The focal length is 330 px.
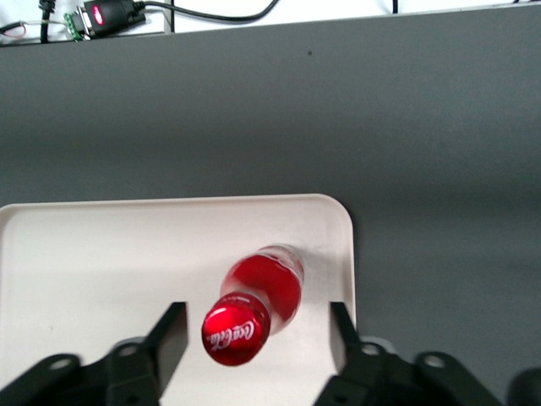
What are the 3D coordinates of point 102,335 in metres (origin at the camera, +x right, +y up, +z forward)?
(-0.174, -0.134, 0.327)

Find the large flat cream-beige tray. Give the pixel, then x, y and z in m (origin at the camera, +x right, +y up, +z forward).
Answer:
(101,255), at (-0.178, -0.053, 0.333)

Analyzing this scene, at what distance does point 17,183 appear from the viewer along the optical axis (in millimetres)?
343

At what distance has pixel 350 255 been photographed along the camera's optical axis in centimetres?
31.5

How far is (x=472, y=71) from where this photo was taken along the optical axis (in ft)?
1.04

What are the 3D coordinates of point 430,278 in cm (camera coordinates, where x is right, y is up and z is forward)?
(14.9, -7.2, 30.8)

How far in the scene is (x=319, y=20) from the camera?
1.094 feet

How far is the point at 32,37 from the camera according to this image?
1.143 ft

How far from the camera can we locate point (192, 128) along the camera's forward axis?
0.33 m

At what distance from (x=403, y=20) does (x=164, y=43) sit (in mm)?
248

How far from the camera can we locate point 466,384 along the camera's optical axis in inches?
3.33

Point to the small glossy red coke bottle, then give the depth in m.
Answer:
[253, 306], 0.139 m

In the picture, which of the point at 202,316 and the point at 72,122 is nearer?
the point at 202,316

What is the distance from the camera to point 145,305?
1.070 feet

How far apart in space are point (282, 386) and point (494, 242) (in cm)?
24.4

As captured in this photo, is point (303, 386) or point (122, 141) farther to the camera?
point (122, 141)

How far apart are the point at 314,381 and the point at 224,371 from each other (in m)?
0.09

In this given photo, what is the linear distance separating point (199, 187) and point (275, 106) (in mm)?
112
